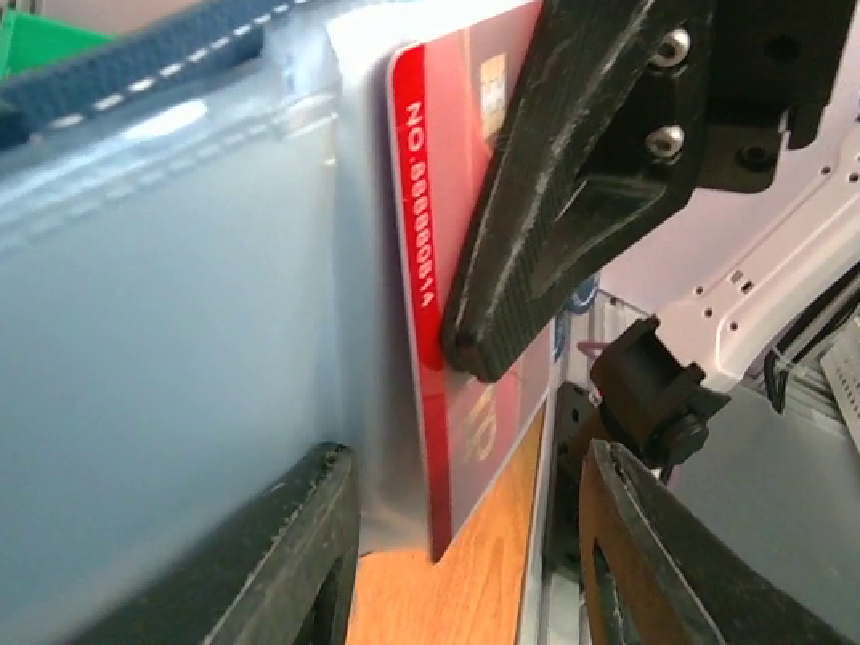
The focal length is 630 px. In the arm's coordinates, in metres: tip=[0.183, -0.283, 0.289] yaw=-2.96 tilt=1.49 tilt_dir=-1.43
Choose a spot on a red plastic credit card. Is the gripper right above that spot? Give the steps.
Red plastic credit card: pixel (450, 82)
Where the gripper would land: (453, 501)
Offset right in the picture: about -0.026 m
Offset up in the picture: about 0.011 m
Picture right, in the arm's axes = (cos(yaw), sin(yaw)) = (cos(-2.96), sin(-2.96)) = (-0.984, -0.181)
Picture up, in the arm's axes = (-sin(yaw), cos(yaw)) = (0.181, -0.984)
Move = offset right * picture right + offset up * picture up = -0.026 * (-0.984, -0.181) + 0.011 * (0.181, -0.984) = (0.028, -0.006) m
New position = tip + move = (0.183, -0.283) + (0.028, -0.006) = (0.211, -0.289) m
Length of the move = sqrt(0.028^2 + (-0.006)^2) = 0.029 m
Lined up (within 0.02 m)? 0.029 >= 0.02, so no
